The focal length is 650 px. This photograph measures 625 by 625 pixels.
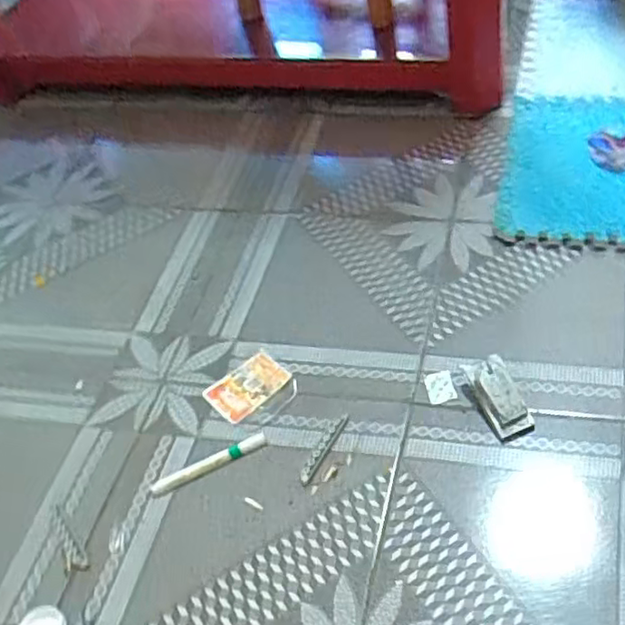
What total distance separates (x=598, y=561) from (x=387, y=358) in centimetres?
33.9

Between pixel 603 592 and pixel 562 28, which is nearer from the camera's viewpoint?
pixel 603 592

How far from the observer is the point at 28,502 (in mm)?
744

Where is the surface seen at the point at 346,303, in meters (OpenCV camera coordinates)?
(0.049, -0.005, 0.853)

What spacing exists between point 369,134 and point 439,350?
1.576ft

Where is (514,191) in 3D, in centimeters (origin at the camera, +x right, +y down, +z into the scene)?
(28.3, -16.2, 90.9)

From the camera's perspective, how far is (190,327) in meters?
0.870

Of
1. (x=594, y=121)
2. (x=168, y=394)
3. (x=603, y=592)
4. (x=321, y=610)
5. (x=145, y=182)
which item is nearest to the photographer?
(x=603, y=592)

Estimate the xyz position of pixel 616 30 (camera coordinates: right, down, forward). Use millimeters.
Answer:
(505, -453, 1099)

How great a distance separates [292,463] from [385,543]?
143 millimetres

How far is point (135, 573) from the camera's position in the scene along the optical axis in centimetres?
64.8

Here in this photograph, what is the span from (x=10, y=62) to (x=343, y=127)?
0.514 metres

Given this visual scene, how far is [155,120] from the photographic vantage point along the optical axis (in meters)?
1.223

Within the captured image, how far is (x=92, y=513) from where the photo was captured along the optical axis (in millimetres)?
710

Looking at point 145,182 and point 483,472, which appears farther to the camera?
point 145,182

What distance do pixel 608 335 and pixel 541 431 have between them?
16.1 cm

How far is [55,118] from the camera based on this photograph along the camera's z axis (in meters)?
1.265

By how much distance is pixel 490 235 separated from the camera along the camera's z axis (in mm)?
871

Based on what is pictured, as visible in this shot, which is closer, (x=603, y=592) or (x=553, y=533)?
(x=603, y=592)

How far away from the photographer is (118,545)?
0.673m

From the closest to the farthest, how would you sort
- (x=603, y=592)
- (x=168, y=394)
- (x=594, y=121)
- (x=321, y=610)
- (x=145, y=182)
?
(x=603, y=592), (x=321, y=610), (x=168, y=394), (x=594, y=121), (x=145, y=182)

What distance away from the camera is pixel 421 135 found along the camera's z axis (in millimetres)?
1048

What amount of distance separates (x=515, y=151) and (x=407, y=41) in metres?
0.295
